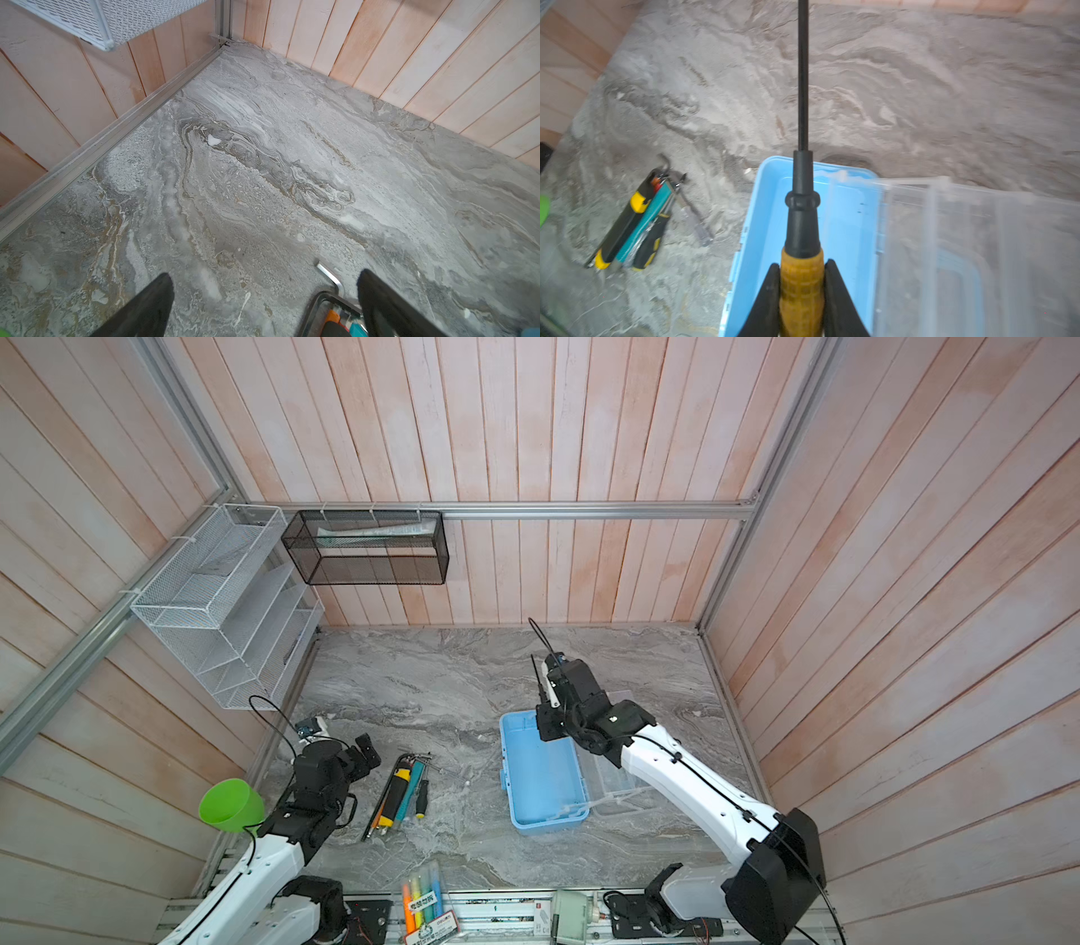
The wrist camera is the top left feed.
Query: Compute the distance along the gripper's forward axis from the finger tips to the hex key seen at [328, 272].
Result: Approximately 8.7 centimetres
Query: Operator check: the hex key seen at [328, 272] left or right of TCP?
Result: Right
